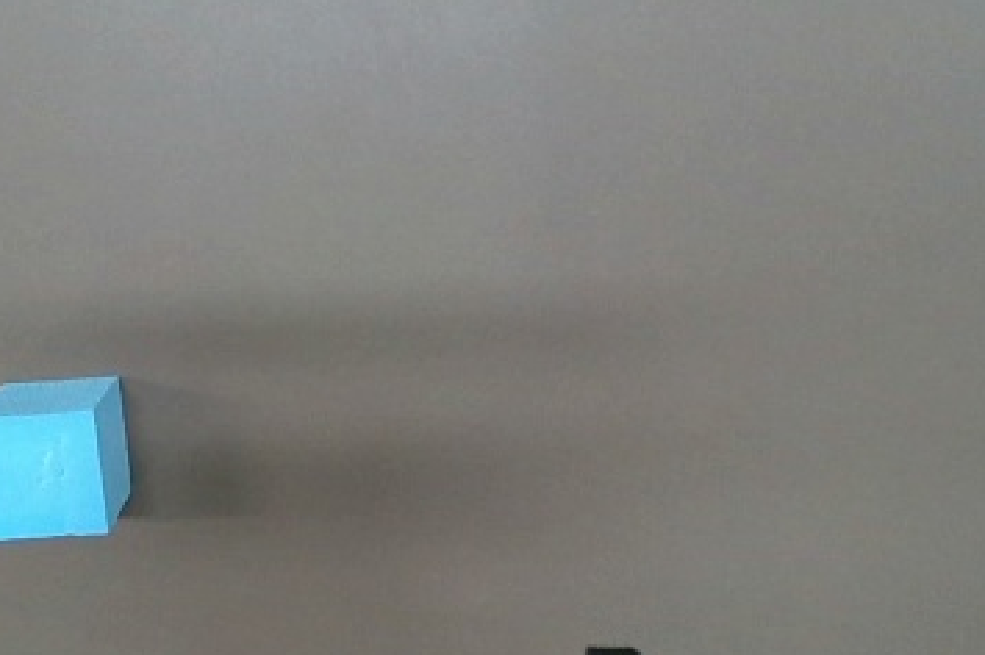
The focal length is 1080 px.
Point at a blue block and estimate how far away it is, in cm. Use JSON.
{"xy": [48, 442], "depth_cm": 51.0}
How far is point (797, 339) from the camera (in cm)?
55.1
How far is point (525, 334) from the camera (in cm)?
55.1
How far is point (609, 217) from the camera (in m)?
0.539
